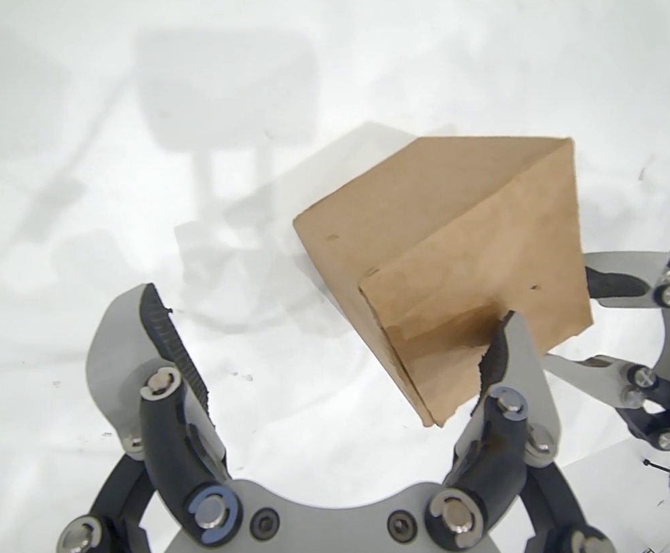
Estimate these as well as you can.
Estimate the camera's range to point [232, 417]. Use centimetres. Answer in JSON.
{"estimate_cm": 19.4}
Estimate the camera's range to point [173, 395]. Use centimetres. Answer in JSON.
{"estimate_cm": 7.5}
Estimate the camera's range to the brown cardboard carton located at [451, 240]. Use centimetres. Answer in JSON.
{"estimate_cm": 9.8}
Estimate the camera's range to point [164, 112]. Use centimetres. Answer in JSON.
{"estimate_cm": 13.0}
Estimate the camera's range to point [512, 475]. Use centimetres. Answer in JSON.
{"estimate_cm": 6.3}
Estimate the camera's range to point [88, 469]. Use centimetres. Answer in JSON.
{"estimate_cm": 17.4}
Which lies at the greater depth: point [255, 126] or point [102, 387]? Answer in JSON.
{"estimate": "point [255, 126]"}
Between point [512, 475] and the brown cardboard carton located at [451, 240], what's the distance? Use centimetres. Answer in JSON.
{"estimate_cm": 6.3}
